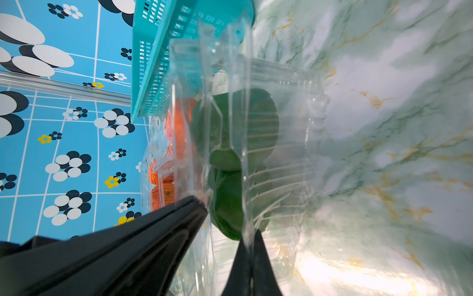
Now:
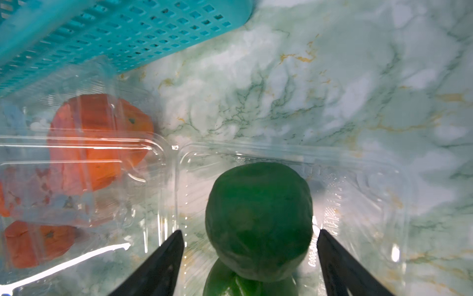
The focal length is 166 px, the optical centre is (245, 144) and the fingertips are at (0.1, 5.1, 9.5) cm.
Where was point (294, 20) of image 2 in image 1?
[278, 6]
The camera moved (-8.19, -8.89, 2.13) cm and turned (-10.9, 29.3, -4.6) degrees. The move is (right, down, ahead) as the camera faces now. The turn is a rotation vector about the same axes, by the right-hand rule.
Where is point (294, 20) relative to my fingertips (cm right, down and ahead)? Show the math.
Same point in image 1: (278, 6)
Lens distortion: small
With the camera's turn undone = (278, 6) rotated by (10.9, -29.3, 4.6) degrees = (204, -60)
Disparity in x = 204 - 294 = -90 px
Pixels from centre = 204 - 245 = -41 px
Depth = (focal length * move right - pixels from centre * move ahead) / disparity = (166 * (-8.19) - (-41) * 2.13) / (-90) = (-1359.54 - (-87.33)) / (-90) = -1272.21 / (-90) = 14.1 cm
Right of the camera: about 4.1 cm
Down from the camera: about -9.8 cm
From the fingertips = (right, down, depth) - fingertips = (4.1, -9.8, 14.1) - (0.1, 5.1, 9.5) = (4.0, -14.9, 4.6) cm
If I closed now, would that point be between the fingertips? no
